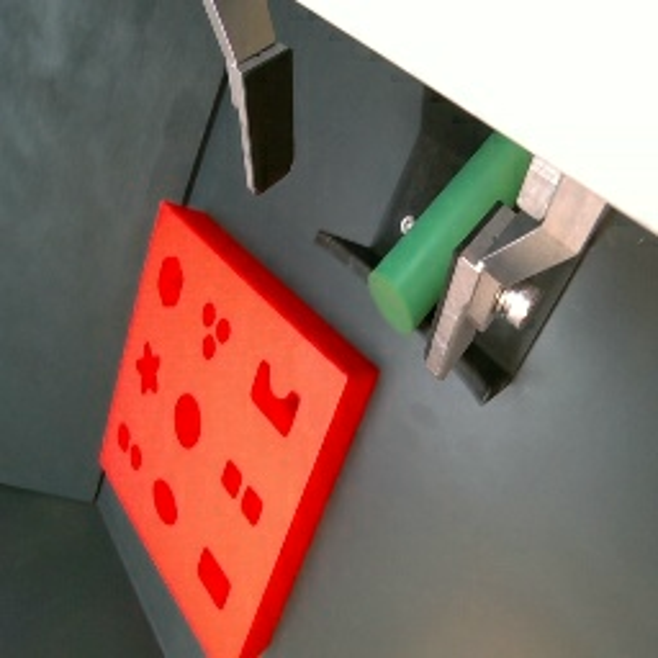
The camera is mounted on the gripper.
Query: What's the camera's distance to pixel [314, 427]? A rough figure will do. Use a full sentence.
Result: Looking through the camera, pixel [314, 427] is about 11 inches away.
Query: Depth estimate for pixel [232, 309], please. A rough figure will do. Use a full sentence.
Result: In camera coordinates, pixel [232, 309] has a depth of 13 inches.
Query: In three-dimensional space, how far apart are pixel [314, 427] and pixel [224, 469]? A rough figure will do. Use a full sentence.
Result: Going straight from pixel [314, 427] to pixel [224, 469] covers 4 inches.
